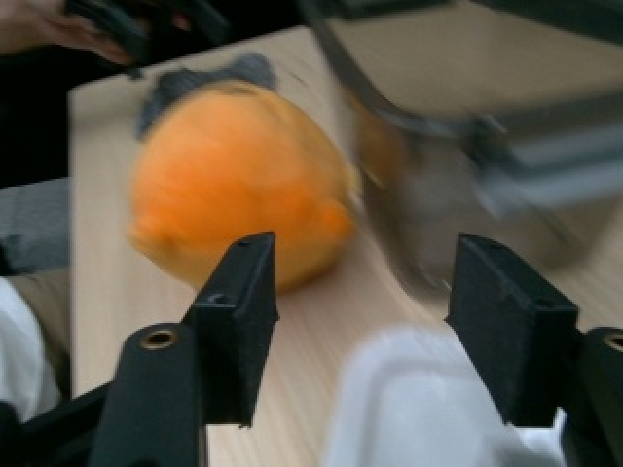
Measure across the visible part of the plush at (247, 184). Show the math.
Real span ≈ 11.7 cm
Endpoints: (133, 179), (351, 190)
Apparent span = √((351 - 133)² + (190 - 179)²) = 218 px
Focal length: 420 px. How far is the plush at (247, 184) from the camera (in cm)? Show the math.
Depth = focal length × real span / apparent span = 420 × 11.7 / 218 = 22.5 cm
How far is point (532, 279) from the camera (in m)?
0.077
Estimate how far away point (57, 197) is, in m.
1.562
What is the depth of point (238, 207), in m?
0.205
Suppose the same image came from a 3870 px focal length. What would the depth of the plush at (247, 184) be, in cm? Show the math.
Depth = focal length × real span / apparent span = 3870 × 11.7 / 218 = 207.7 cm
